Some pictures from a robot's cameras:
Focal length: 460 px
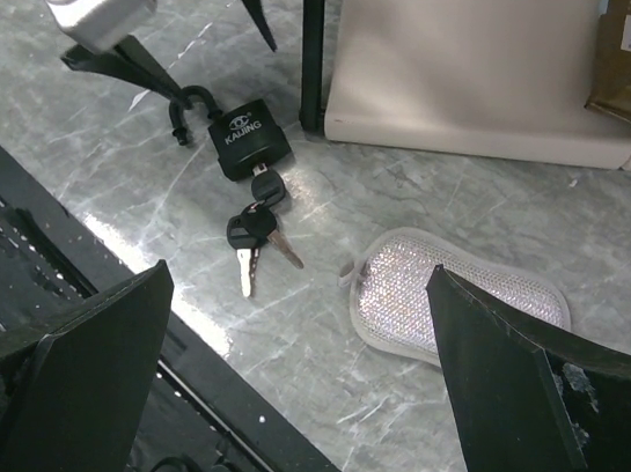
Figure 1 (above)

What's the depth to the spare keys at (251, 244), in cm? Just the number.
36.2
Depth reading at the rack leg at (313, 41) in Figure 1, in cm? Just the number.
33.1
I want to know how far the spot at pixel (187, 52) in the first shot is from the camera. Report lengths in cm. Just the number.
41.3
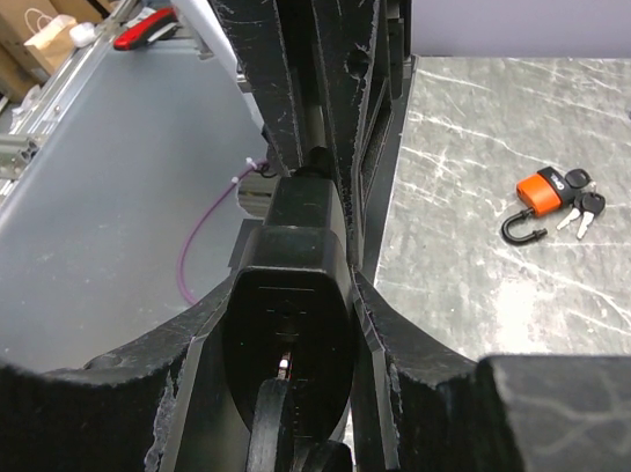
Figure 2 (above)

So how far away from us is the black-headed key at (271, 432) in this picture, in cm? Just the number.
7.5
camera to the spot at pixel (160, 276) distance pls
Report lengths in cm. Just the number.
52.9
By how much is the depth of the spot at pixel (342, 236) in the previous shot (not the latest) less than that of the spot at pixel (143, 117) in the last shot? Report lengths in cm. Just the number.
32.5
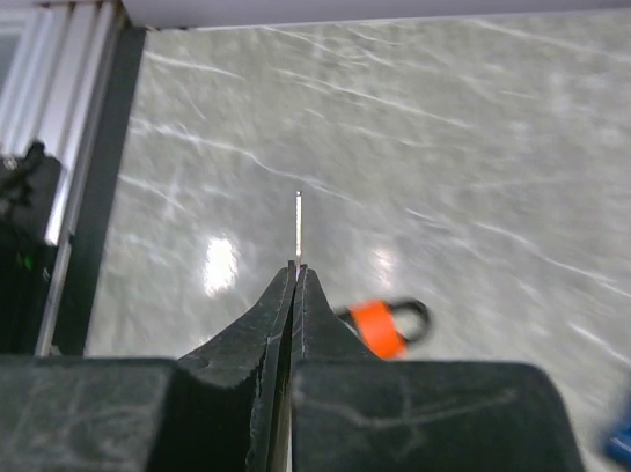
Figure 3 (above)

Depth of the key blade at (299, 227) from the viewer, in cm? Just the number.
37.0
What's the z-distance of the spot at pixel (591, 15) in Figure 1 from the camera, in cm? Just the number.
35.2
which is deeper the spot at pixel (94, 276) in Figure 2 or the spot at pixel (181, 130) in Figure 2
spot at pixel (181, 130) in Figure 2
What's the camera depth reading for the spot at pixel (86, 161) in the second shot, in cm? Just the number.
65.9
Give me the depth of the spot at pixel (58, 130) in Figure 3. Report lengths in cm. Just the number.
42.2
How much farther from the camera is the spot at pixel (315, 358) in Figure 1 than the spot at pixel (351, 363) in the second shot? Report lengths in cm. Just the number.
24.8
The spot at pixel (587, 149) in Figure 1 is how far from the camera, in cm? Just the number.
33.4
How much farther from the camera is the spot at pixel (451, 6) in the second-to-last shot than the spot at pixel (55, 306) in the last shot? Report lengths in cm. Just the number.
24.5
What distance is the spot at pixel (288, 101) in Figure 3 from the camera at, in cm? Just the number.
42.5
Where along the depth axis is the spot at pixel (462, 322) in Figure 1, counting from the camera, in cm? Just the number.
11.6
